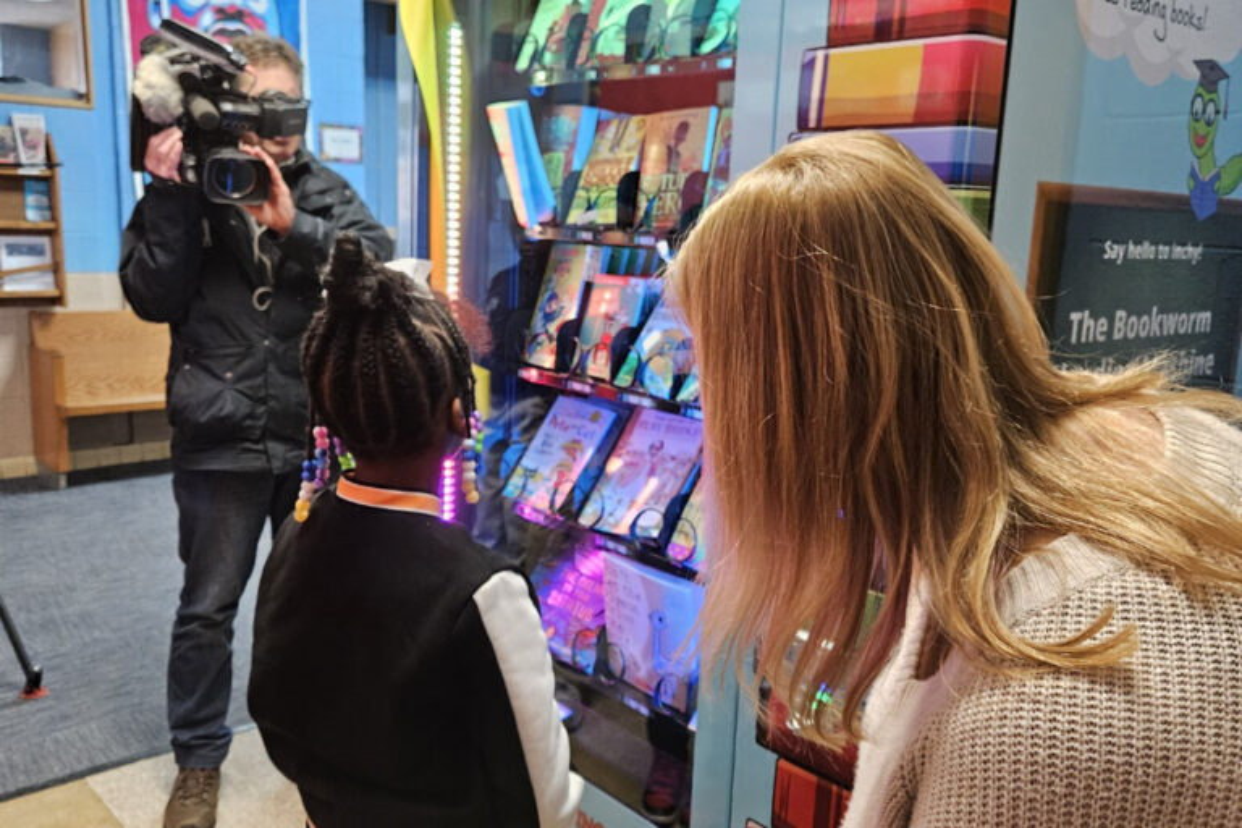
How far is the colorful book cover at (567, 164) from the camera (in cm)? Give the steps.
Edges: (608, 111), (557, 219)
Physical size ≈ 29.6 cm
Size in the image = √((608 - 557)² + (219 - 111)²) = 119 px
Focal length ≈ 990 px
Distance from the camera = focal length × physical size / size in the image = 990 × 29.6 / 119 = 246.3 cm
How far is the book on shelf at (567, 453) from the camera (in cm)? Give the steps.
Edges: (591, 400), (524, 504)
Physical size ≈ 30.4 cm
Size in the image = √((591 - 524)² + (504 - 400)²) = 124 px
Distance from the camera = focal length × physical size / size in the image = 990 × 30.4 / 124 = 242.7 cm
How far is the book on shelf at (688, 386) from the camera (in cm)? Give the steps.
Edges: (696, 366), (677, 402)
Physical size ≈ 8.1 cm
Size in the image = √((696 - 677)² + (402 - 366)²) = 41 px
Distance from the camera = focal length × physical size / size in the image = 990 × 8.1 / 41 = 195.6 cm
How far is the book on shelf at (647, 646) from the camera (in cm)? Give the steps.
Edges: (604, 555), (689, 716)
Physical size ≈ 40.3 cm
Size in the image = √((689 - 604)² + (716 - 555)²) = 182 px
Distance from the camera = focal length × physical size / size in the image = 990 × 40.3 / 182 = 219.2 cm
